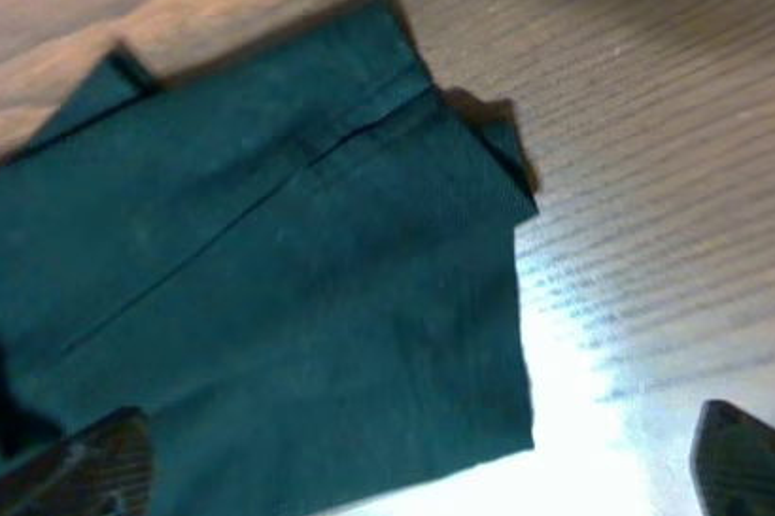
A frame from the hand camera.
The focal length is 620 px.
> Which way to the dark fabric @ (227, 265) from the tool tip, left or right?
left
> By how much should the gripper move forward to bring its tips level with the dark fabric @ (227, 265) in cm? Digits only.
11.6
